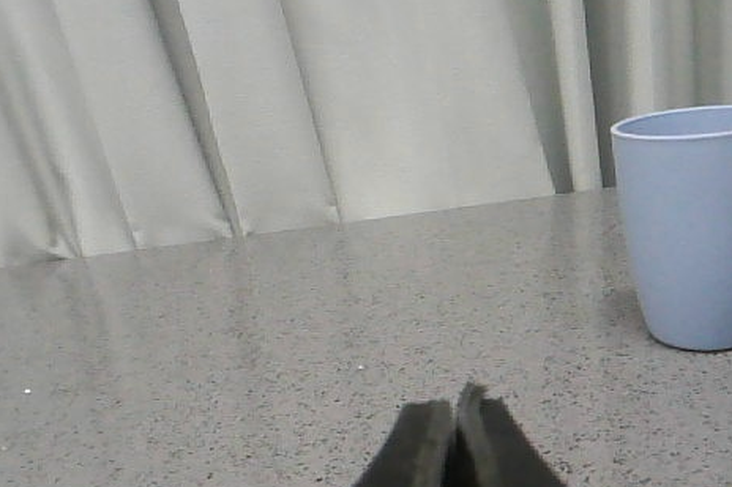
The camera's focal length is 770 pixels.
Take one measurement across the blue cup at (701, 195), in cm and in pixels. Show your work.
Real size ≈ 12.1 cm
Edges: (701, 107), (701, 349)
Size in the image = 349 − 107 = 242 px
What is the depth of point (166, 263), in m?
0.64
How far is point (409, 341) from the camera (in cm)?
42.5
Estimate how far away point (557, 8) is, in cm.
65.2
